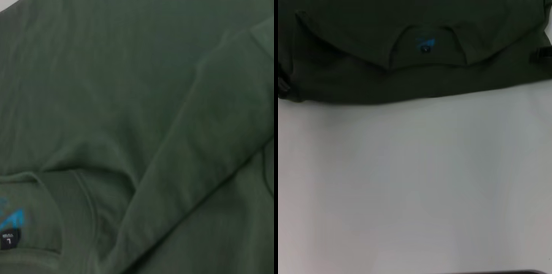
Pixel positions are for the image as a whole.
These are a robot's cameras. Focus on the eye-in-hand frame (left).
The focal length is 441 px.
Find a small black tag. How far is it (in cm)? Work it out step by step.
Position in the image: (9, 238)
Endpoints: (8, 228), (12, 248)
Size in the image = sqrt((12 - 8)^2 + (248 - 228)^2) = 20 px
True size ≈ 1.5 cm
Distance from the camera = focal length * true size / size in the image = 441 * 1.5 / 20 = 33.1 cm
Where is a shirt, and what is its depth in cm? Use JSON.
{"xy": [271, 85], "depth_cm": 24.6}
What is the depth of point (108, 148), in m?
0.307
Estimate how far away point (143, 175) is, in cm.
27.4
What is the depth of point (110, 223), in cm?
27.4
